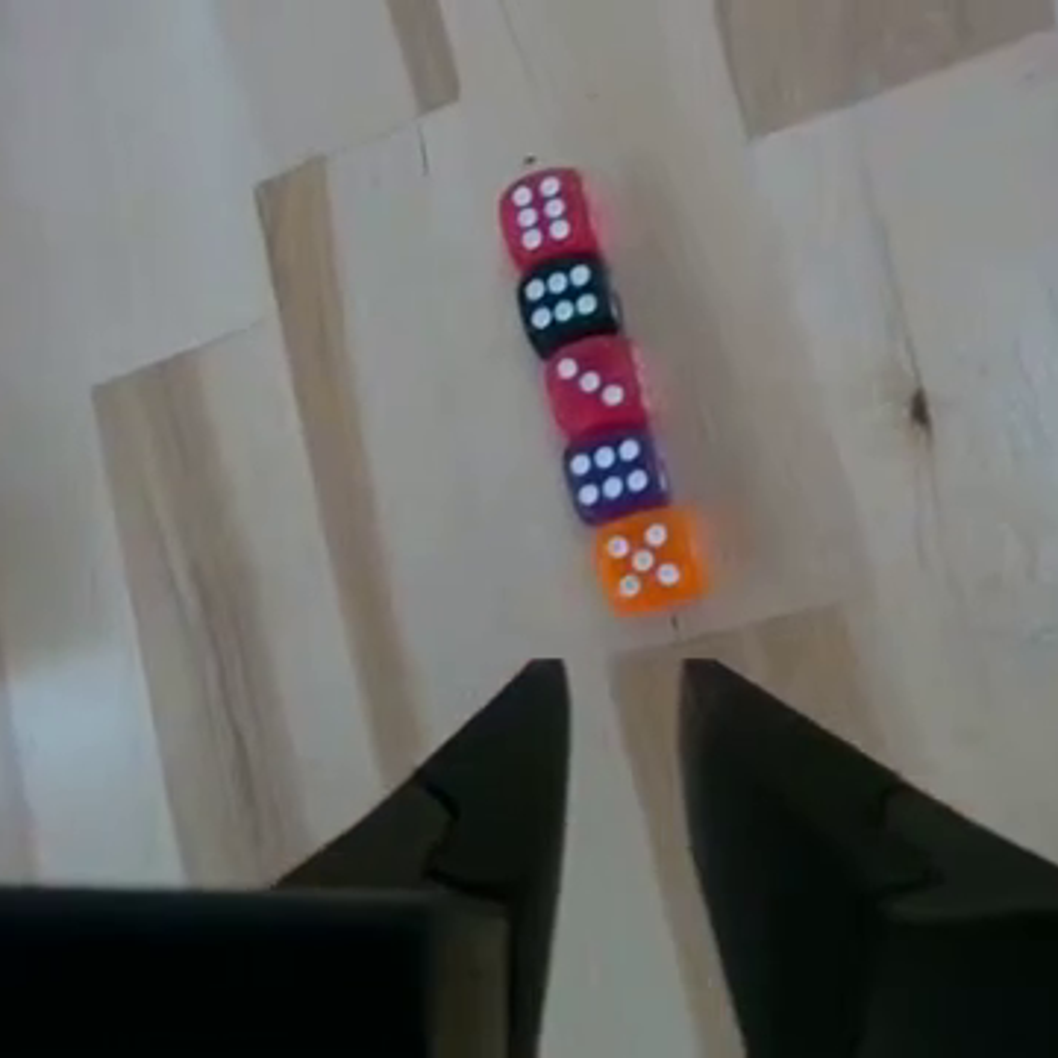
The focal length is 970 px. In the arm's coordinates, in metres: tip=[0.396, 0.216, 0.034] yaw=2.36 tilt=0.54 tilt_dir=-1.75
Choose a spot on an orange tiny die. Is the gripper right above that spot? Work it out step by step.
Orange tiny die: at (645, 556)
Spot straight below the gripper: (697, 675)
Gap right in the image: about -0.005 m
Gap up in the image: about 0.018 m
Image right, in the arm's axes = (cos(yaw), sin(yaw)) = (cos(2.36), sin(2.36)) = (-0.710, 0.704)
Image up, in the arm's axes = (-sin(yaw), cos(yaw)) = (-0.704, -0.710)
Move = gap right * image right + gap up * image up = -0.005 * (-0.710, 0.704) + 0.018 * (-0.704, -0.710) = (-0.009, -0.016) m
New position = tip + move = (0.396, 0.216) + (-0.009, -0.016) = (0.387, 0.200) m
Length of the move = sqrt((-0.009)^2 + (-0.016)^2) = 0.018 m
Lined up (within 0.02 m)? 0.018 < 0.02, so yes
